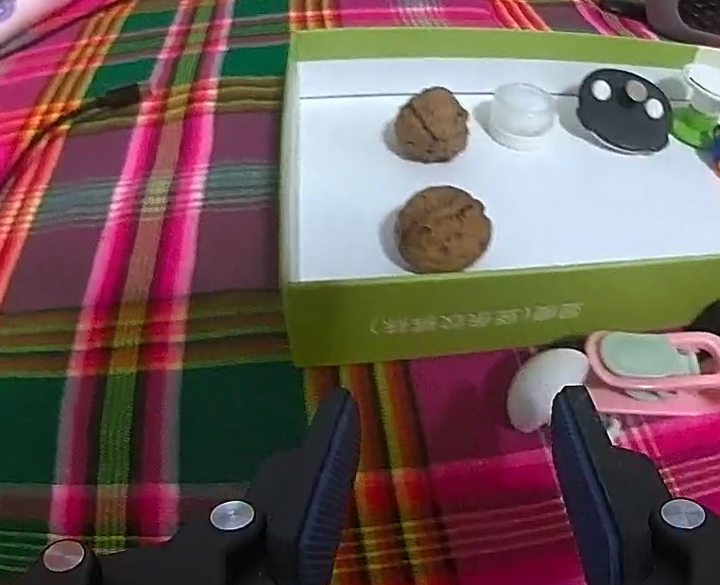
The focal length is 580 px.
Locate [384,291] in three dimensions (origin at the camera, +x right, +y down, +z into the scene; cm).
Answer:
(0.6, 0.0, 14.0)

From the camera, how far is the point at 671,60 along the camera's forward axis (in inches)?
9.65

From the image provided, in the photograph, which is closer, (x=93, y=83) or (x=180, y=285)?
(x=180, y=285)

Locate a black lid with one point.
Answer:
[625, 110]

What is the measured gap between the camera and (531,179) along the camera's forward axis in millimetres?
220

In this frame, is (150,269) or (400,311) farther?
(150,269)

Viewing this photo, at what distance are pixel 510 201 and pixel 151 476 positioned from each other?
155 millimetres

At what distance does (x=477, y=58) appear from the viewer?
24.4cm

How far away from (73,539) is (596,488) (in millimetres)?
130

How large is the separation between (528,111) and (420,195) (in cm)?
7.7

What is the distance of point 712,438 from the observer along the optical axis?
0.477ft

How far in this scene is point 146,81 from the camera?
0.894 ft

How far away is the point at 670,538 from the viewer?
0.214 feet

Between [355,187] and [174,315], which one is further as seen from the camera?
[355,187]

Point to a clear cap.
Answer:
(521, 115)

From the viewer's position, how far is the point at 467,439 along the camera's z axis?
0.15 metres

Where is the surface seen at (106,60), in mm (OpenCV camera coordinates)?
(-149, -126, 291)

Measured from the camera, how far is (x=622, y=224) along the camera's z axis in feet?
0.67

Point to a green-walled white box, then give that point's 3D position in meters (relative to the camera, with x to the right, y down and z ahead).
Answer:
[549, 307], at (0.051, 0.004, 0.151)

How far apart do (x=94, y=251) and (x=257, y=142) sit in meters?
0.08
